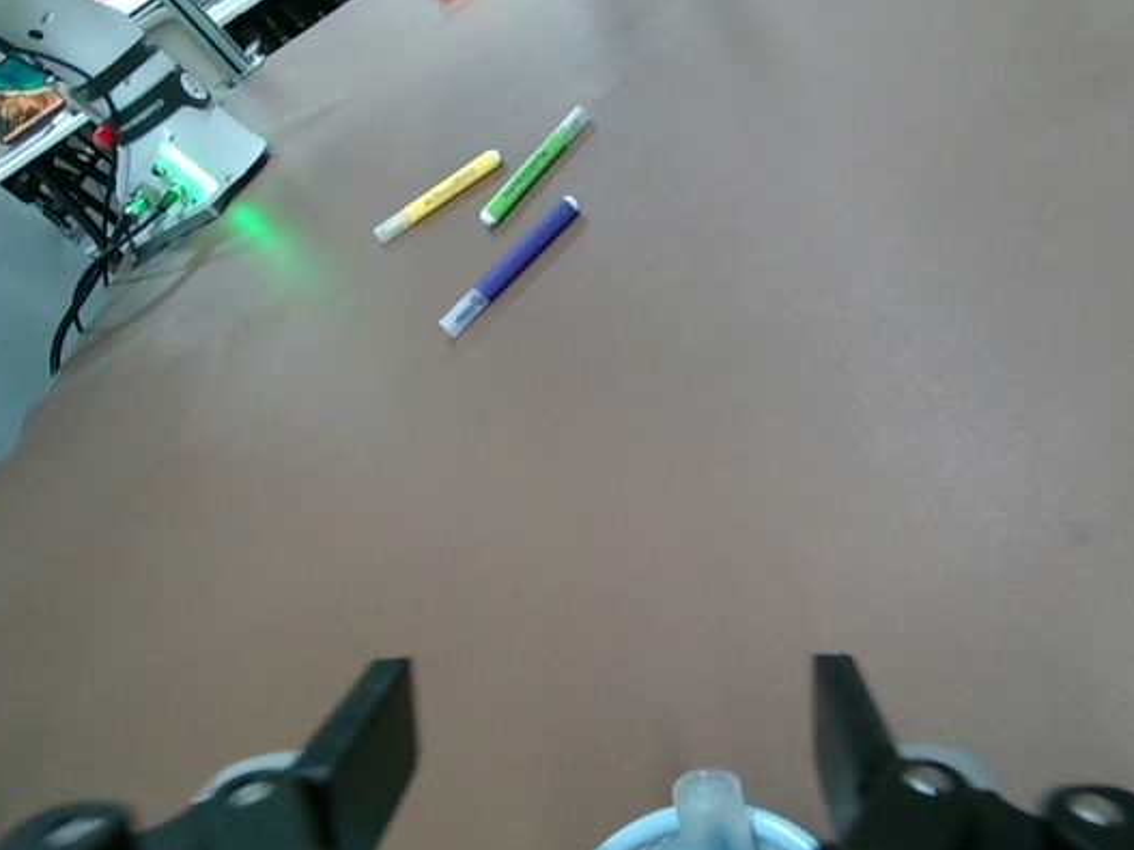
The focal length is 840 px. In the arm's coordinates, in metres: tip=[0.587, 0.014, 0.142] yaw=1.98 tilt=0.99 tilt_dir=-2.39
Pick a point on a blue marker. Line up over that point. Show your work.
Blue marker: pixel (713, 818)
Going straight down, the gripper lands at: (713, 760)
Offset right in the image ≈ -0.001 m
Offset up in the image ≈ -0.012 m
Image right, in the arm's axes = (cos(yaw), sin(yaw)) = (cos(1.98), sin(1.98)) = (-0.398, 0.917)
Image up, in the arm's axes = (-sin(yaw), cos(yaw)) = (-0.917, -0.398)
Move = offset right × image right + offset up × image up = -0.001 × (-0.398, 0.917) + (-0.012) × (-0.917, -0.398) = (0.011, 0.004) m
Goal = tip + move = (0.587, 0.014) + (0.011, 0.004) = (0.598, 0.018) m
Length of the move = √(0.011² + 0.004²) = 0.012 m
Lined up before the move (within 0.02 m)? 0.012 < 0.02, so yes
